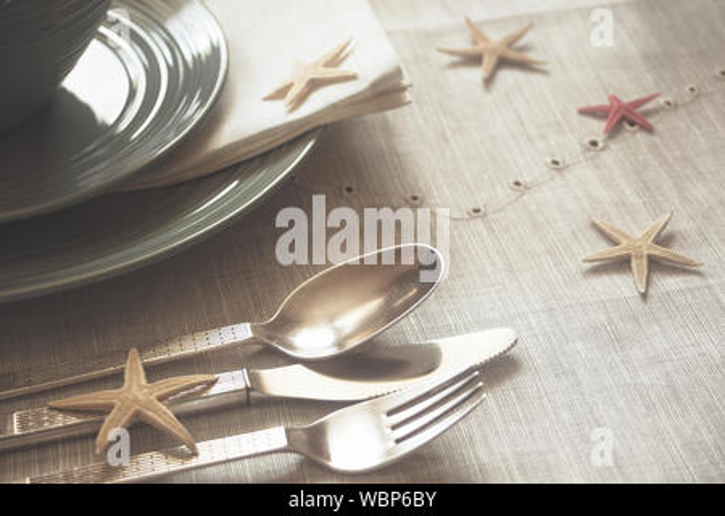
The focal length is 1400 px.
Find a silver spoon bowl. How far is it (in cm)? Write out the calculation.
Pixel: (352, 302)
Opposite edges: (266, 342), (442, 258)
Span in the image = √((442 - 266)² + (342 - 258)²) = 195 px
Physical span ≈ 7.5 cm
Depth = focal length · physical span / span in the image = 1400 · 7.5 / 195 = 53.8 cm
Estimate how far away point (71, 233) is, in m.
0.54
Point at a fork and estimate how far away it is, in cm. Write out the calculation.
Pixel: (314, 441)
Opposite edges: (18, 482), (482, 399)
Span in the image = √((482 - 18)² + (482 - 399)²) = 471 px
Physical span ≈ 16.5 cm
Depth = focal length · physical span / span in the image = 1400 · 16.5 / 471 = 49.0 cm
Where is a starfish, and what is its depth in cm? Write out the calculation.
Pixel: (137, 402)
Opposite edges: (50, 407), (216, 379)
Span in the image = √((216 - 50)² + (407 - 379)²) = 168 px
Physical span ≈ 5.9 cm
Depth = focal length · physical span / span in the image = 1400 · 5.9 / 168 = 49.2 cm
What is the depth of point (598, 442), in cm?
50.4
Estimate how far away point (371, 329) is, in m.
0.53
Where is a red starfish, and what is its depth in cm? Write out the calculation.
Pixel: (622, 112)
Opposite edges: (579, 112), (658, 95)
Span in the image = √((658 - 579)² + (112 - 95)²) = 81 px
Physical span ≈ 3.8 cm
Depth = focal length · physical span / span in the image = 1400 · 3.8 / 81 = 65.7 cm
